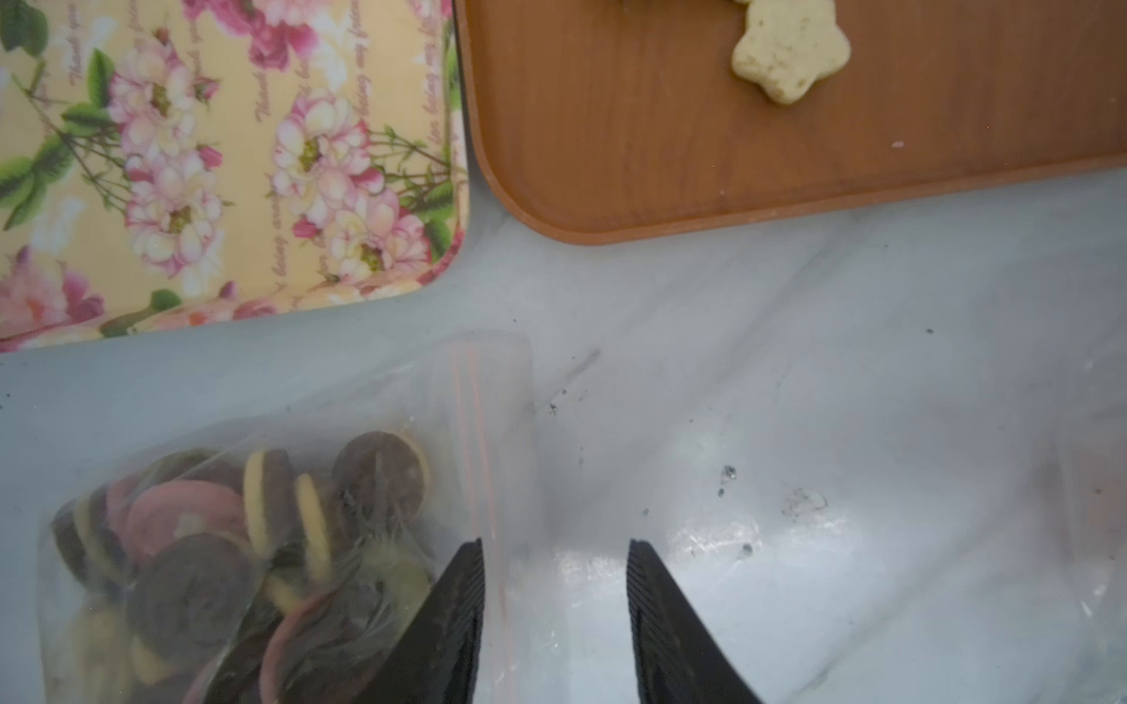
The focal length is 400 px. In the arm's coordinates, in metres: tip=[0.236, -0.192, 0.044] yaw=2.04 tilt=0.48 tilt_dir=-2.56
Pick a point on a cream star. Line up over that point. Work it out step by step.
Cream star: at (792, 50)
Going straight down, the gripper lands at: (565, 509)
Offset right in the picture: about 0.066 m
Offset up in the picture: about 0.129 m
Picture right, in the arm's axes = (cos(yaw), sin(yaw)) = (cos(2.04), sin(2.04)) = (-0.452, 0.892)
Picture up, in the arm's axes = (-sin(yaw), cos(yaw)) = (-0.892, -0.452)
Move = offset right * picture right + offset up * picture up = 0.066 * (-0.452, 0.892) + 0.129 * (-0.892, -0.452) = (-0.145, 0.001) m
New position = tip + move = (0.236, -0.192) + (-0.145, 0.001) = (0.091, -0.191) m
Length of the move = sqrt((-0.145)^2 + 0.001^2) = 0.145 m
Lined up before the move (within 0.02 m)? 0.145 >= 0.02, so no
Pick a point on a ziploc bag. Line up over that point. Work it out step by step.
Ziploc bag: at (240, 570)
Going straight down, the gripper lands at: (565, 509)
Offset right in the picture: about -0.088 m
Offset up in the picture: about -0.008 m
Picture right, in the arm's axes = (cos(yaw), sin(yaw)) = (cos(2.04), sin(2.04)) = (-0.452, 0.892)
Picture up, in the arm's axes = (-sin(yaw), cos(yaw)) = (-0.892, -0.452)
Move = offset right * picture right + offset up * picture up = -0.088 * (-0.452, 0.892) + (-0.008) * (-0.892, -0.452) = (0.047, -0.075) m
New position = tip + move = (0.236, -0.192) + (0.047, -0.075) = (0.283, -0.267) m
Length of the move = sqrt(0.047^2 + (-0.075)^2) = 0.089 m
Lined up before the move (within 0.02 m)? 0.089 >= 0.02, so no
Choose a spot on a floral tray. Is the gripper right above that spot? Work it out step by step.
Floral tray: at (232, 145)
Going straight down, the gripper lands at: (565, 509)
Offset right in the picture: about -0.112 m
Offset up in the picture: about 0.114 m
Picture right, in the arm's axes = (cos(yaw), sin(yaw)) = (cos(2.04), sin(2.04)) = (-0.452, 0.892)
Picture up, in the arm's axes = (-sin(yaw), cos(yaw)) = (-0.892, -0.452)
Move = offset right * picture right + offset up * picture up = -0.112 * (-0.452, 0.892) + 0.114 * (-0.892, -0.452) = (-0.051, -0.151) m
New position = tip + move = (0.236, -0.192) + (-0.051, -0.151) = (0.185, -0.343) m
Length of the move = sqrt((-0.051)^2 + (-0.151)^2) = 0.159 m
Lined up (within 0.02 m)? 0.159 >= 0.02, so no
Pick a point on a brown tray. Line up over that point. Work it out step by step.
Brown tray: at (628, 142)
Going straight down, the gripper lands at: (565, 509)
Offset right in the picture: about 0.020 m
Offset up in the picture: about 0.109 m
Picture right, in the arm's axes = (cos(yaw), sin(yaw)) = (cos(2.04), sin(2.04)) = (-0.452, 0.892)
Picture up, in the arm's axes = (-sin(yaw), cos(yaw)) = (-0.892, -0.452)
Move = offset right * picture right + offset up * picture up = 0.020 * (-0.452, 0.892) + 0.109 * (-0.892, -0.452) = (-0.106, -0.031) m
New position = tip + move = (0.236, -0.192) + (-0.106, -0.031) = (0.130, -0.223) m
Length of the move = sqrt((-0.106)^2 + (-0.031)^2) = 0.110 m
Lined up before the move (within 0.02 m)? 0.110 >= 0.02, so no
